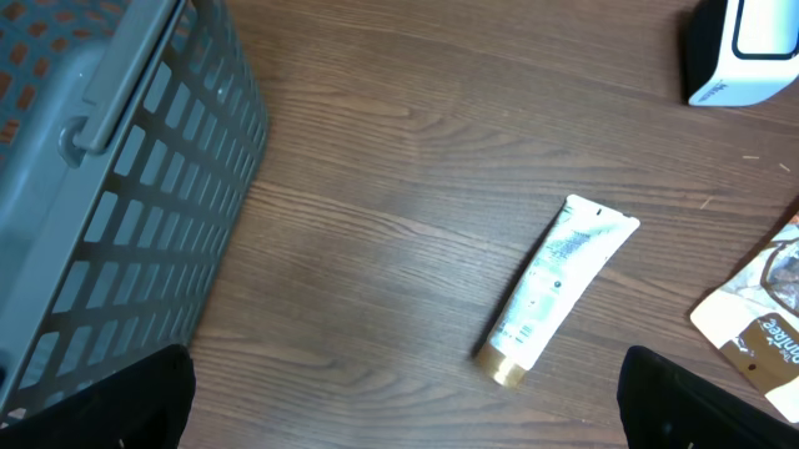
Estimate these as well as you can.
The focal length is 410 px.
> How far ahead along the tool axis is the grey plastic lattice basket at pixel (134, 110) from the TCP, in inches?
Something like 4.9in.
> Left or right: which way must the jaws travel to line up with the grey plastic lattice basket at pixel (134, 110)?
The grey plastic lattice basket at pixel (134, 110)? left.
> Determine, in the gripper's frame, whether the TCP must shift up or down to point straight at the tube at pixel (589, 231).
Shift down.
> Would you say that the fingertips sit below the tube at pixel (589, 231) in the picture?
Yes.
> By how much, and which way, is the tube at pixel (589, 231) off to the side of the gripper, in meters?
Best guess: 0.190m right.
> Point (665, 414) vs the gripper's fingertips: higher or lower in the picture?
Point (665, 414) is lower in the picture.
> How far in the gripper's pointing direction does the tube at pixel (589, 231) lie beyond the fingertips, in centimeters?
That'd be 29.4cm.
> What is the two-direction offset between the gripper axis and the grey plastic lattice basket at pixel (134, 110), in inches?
You'd move 5.0in left and 1.5in up.
